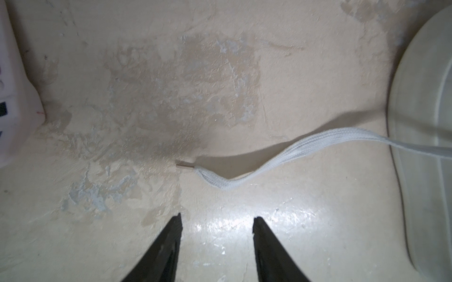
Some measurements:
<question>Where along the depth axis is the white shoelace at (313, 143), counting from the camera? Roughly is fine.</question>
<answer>153 mm</answer>
